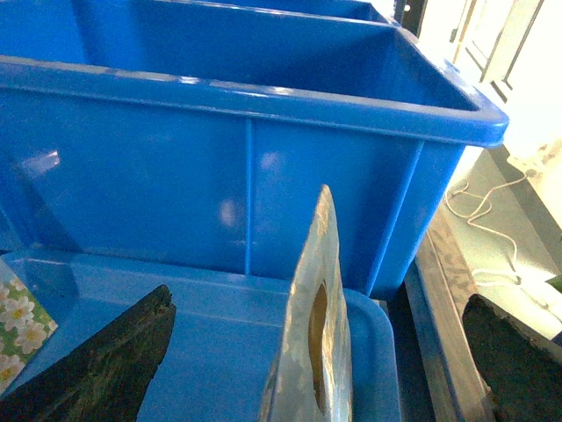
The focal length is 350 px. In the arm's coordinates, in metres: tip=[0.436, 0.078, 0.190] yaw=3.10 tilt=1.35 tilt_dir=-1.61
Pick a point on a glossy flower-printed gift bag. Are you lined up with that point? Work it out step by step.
Glossy flower-printed gift bag: pixel (26, 324)
Going straight down, the gripper lands at: (319, 305)
Offset right in the image ≈ -0.190 m
Offset up in the image ≈ 0.061 m, after correcting for the viewing angle (in raw pixels, the point is below the landing spot)
Image right, in the arm's axes = (cos(yaw), sin(yaw)) = (cos(3.10), sin(3.10)) = (-0.999, 0.042)
Image up, in the arm's axes = (-sin(yaw), cos(yaw)) = (-0.042, -0.999)
Move = offset right × image right + offset up × image up = -0.190 × (-0.999, 0.042) + 0.061 × (-0.042, -0.999) = (0.187, -0.069) m
Target = tip + move = (0.436, 0.078) + (0.187, -0.069) = (0.623, 0.009) m
Distance to move = √(0.187² + (-0.069)²) = 0.199 m
Lined up (within 0.02 m)? 0.199 ≥ 0.02, so no
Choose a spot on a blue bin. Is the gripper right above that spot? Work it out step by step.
Blue bin: pixel (174, 132)
Going straight down, the gripper lands at: (319, 305)
Offset right in the image ≈ -0.077 m
Offset up in the image ≈ 0.122 m
Image right, in the arm's axes = (cos(yaw), sin(yaw)) = (cos(3.10), sin(3.10)) = (-0.999, 0.042)
Image up, in the arm's axes = (-sin(yaw), cos(yaw)) = (-0.042, -0.999)
Move = offset right × image right + offset up × image up = -0.077 × (-0.999, 0.042) + 0.122 × (-0.042, -0.999) = (0.072, -0.125) m
Target = tip + move = (0.436, 0.078) + (0.072, -0.125) = (0.508, -0.047) m
Distance to move = √(0.072² + (-0.125)²) = 0.144 m
Lined up (within 0.02 m)? 0.144 ≥ 0.02, so no
